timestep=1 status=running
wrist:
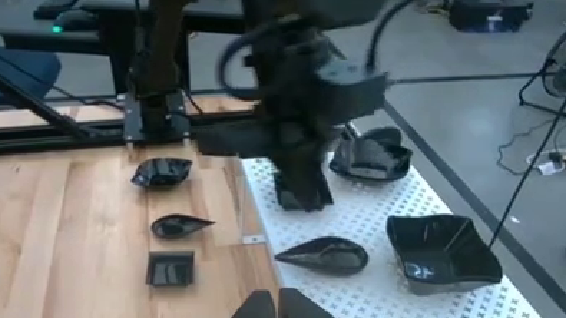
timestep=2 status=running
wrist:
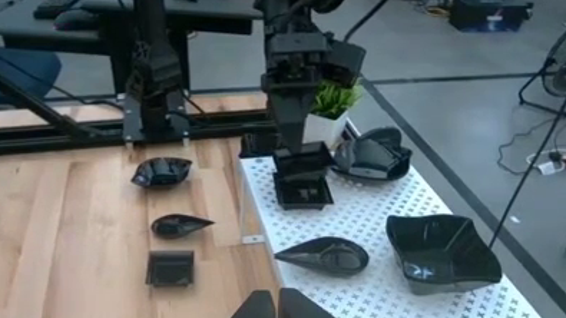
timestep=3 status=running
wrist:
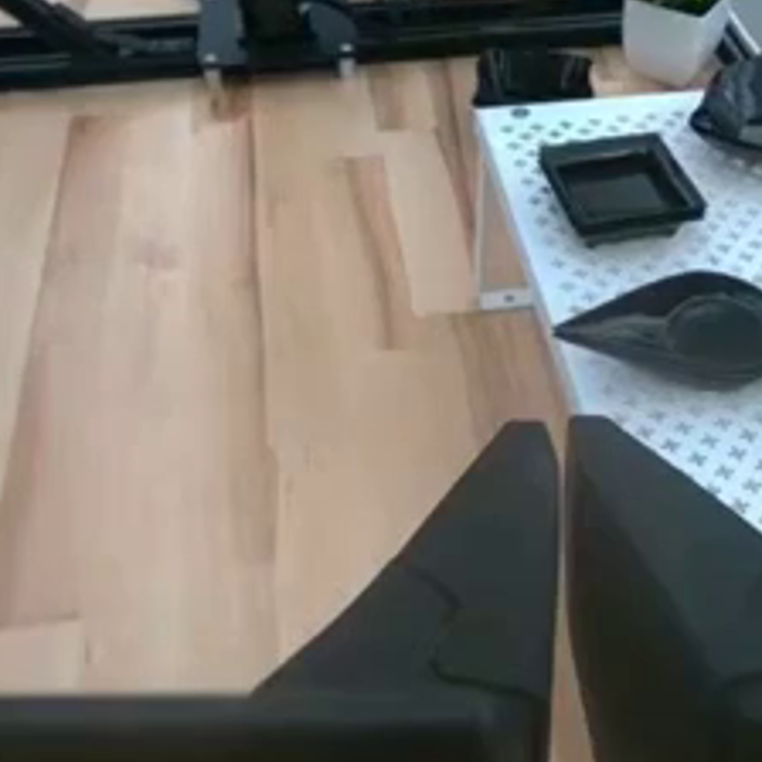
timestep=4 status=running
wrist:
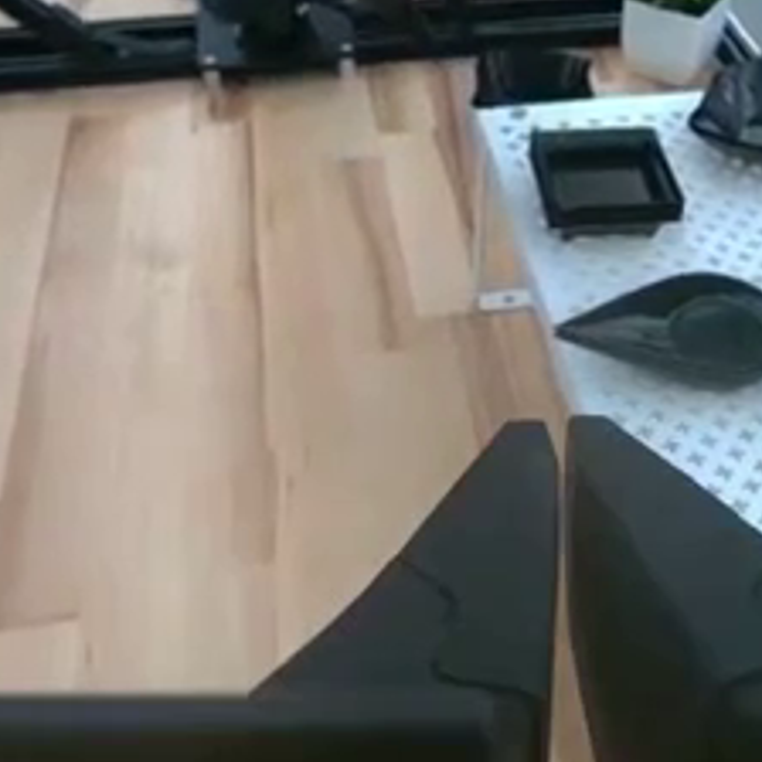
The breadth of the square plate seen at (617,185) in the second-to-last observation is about 6.3 centimetres.
